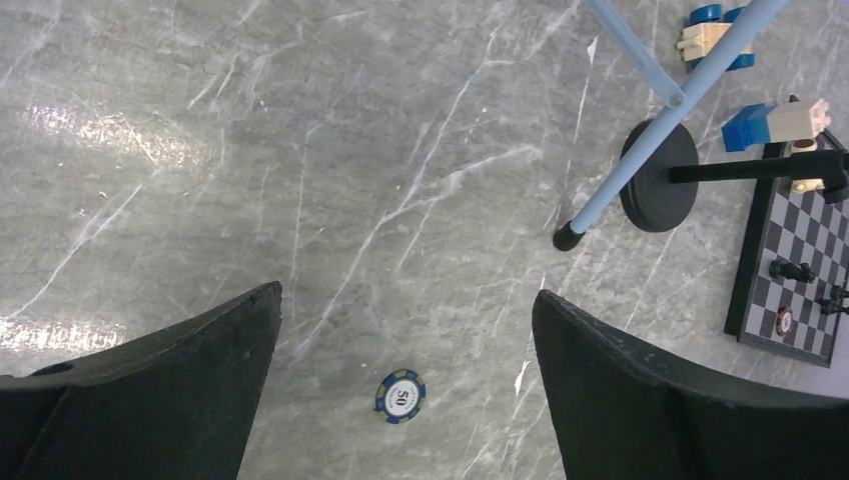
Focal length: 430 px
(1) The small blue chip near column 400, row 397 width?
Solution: Roughly 0.038 m.
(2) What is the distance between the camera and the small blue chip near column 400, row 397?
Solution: Maybe 0.314 m.
